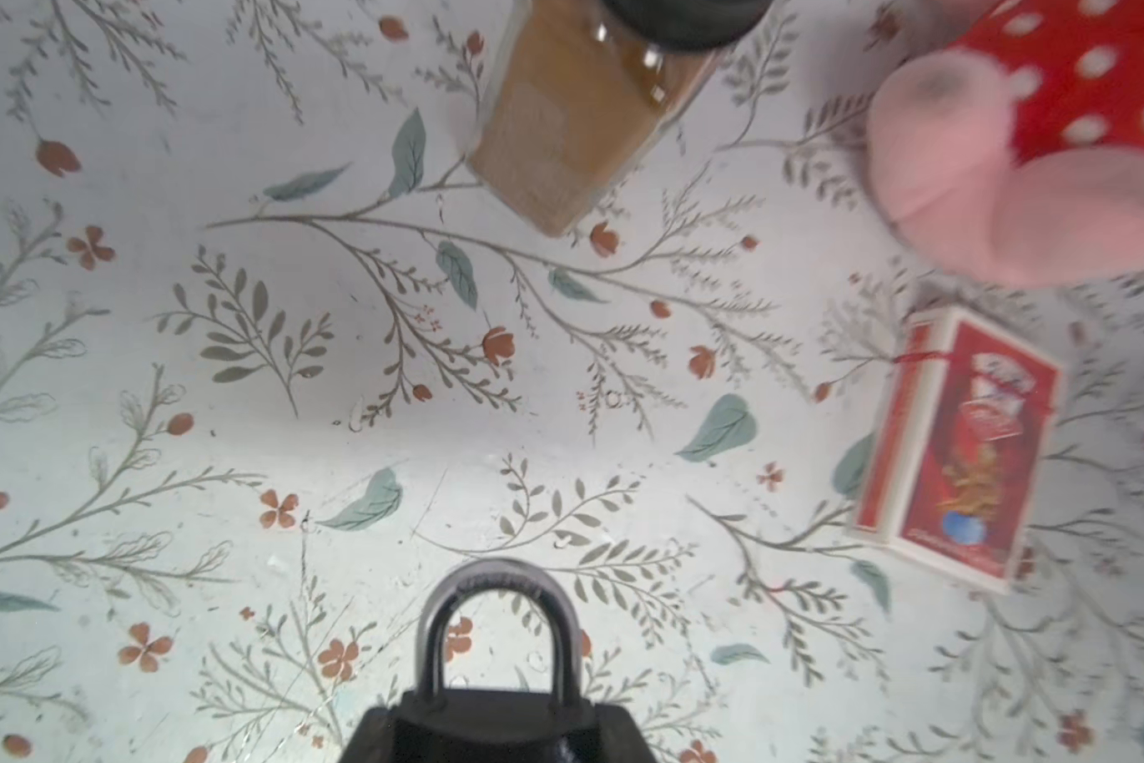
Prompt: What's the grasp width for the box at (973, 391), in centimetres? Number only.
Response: 6.0

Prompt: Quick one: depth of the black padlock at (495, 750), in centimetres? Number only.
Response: 8.1

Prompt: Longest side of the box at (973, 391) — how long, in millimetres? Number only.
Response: 90

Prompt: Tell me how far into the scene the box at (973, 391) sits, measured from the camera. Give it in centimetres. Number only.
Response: 20.9

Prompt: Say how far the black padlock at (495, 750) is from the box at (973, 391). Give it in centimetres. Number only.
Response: 22.7

